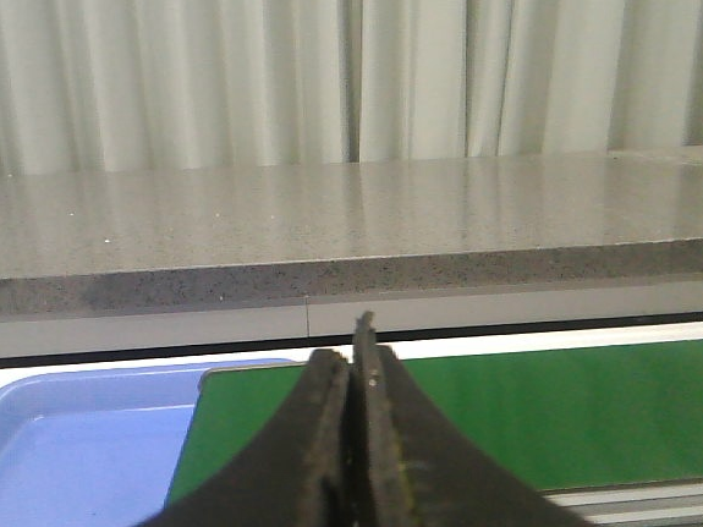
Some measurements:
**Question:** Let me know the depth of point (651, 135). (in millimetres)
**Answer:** The camera is 1180 millimetres from point (651, 135).

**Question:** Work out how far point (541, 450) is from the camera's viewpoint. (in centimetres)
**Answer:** It's about 33.7 centimetres away.

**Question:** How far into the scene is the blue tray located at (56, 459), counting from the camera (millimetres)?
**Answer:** Its depth is about 450 millimetres.

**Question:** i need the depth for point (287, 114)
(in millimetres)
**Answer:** I'd say 1141 millimetres.

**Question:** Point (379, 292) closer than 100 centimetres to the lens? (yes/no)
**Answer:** yes

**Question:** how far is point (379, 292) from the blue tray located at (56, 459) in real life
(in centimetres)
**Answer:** ~31.4 centimetres

